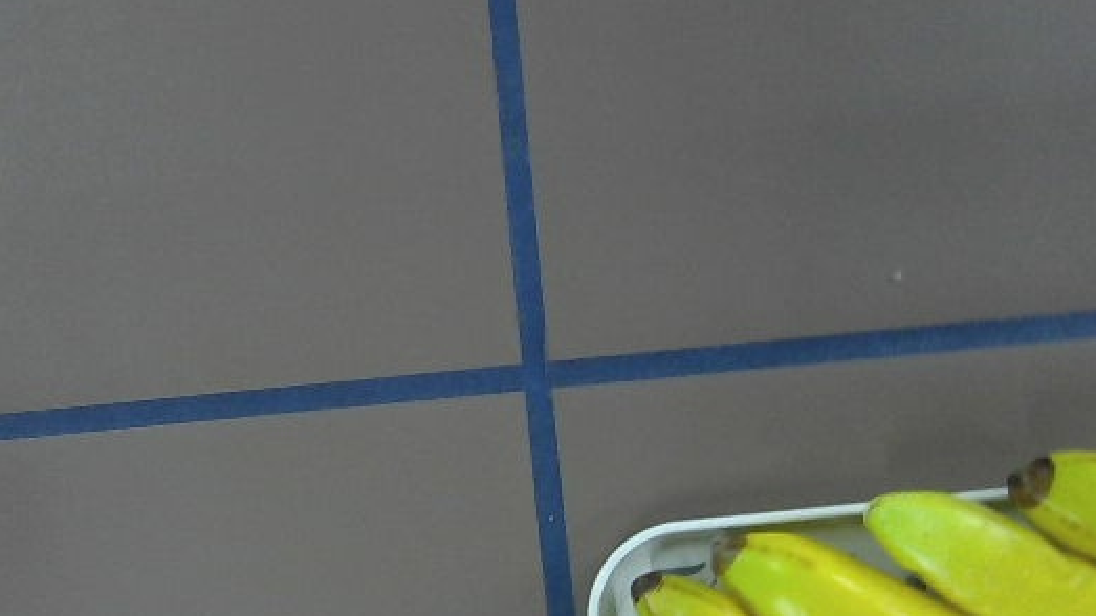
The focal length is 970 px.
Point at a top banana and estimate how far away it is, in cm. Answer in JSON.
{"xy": [1057, 489], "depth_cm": 29.6}
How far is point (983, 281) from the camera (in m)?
0.336
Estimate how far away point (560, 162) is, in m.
0.350
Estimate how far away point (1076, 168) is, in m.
0.333
